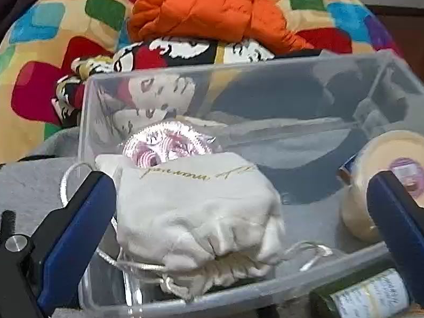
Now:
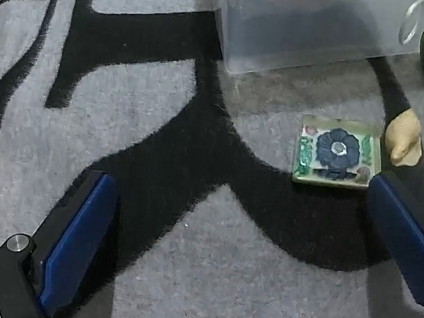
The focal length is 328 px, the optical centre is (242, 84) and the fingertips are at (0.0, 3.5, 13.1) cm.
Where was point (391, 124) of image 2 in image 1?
out of view
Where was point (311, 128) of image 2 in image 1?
out of view
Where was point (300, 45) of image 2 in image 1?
[191, 309]
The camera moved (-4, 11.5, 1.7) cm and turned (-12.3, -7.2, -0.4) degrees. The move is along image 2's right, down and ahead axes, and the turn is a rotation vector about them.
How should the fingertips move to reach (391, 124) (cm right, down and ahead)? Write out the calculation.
In image 1: out of view, so can't triangulate
Depth by eye ≈ 13.6 cm
Right of the camera ≈ 6.7 cm
Down from the camera ≈ 1.8 cm
From the fingertips = (right, down, depth) - fingertips = (6.7, 1.8, 13.6) - (0.0, 3.5, 13.1) = (6.7, -1.7, 0.5) cm
Would closing now pinch that exact spot? no
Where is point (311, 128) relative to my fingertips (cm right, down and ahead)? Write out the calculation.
In image 1: out of view, so can't triangulate
Depth by eye ≈ 13.6 cm
Right of the camera = (x - centre x) · depth / focal length = (311 - 242) · 13.6 / 328 = 2.9 cm
Down from the camera = (y - centre y) · depth / focal length = (128 - 84) · 13.6 / 328 = 1.8 cm
From the fingertips = (right, down, depth) - fingertips = (2.9, 1.8, 13.6) - (0.0, 3.5, 13.1) = (2.9, -1.7, 0.5) cm
Would closing now pinch that exact spot? maybe
